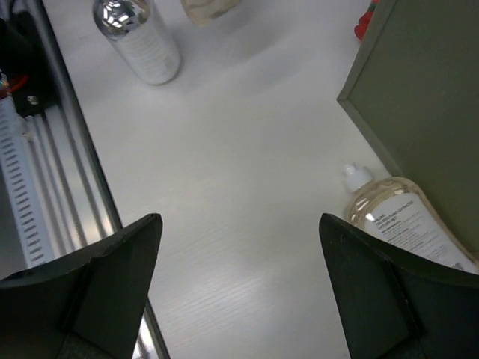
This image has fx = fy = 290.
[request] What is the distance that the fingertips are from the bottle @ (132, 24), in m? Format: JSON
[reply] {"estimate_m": 0.296}
